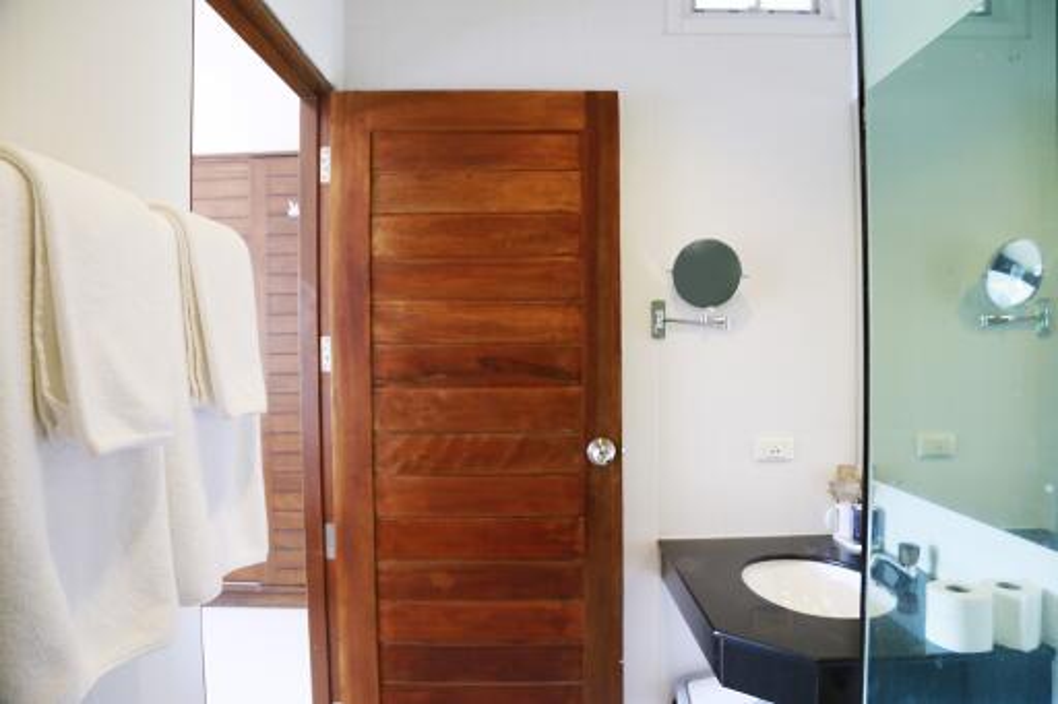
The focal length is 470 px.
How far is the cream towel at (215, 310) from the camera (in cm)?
76.2
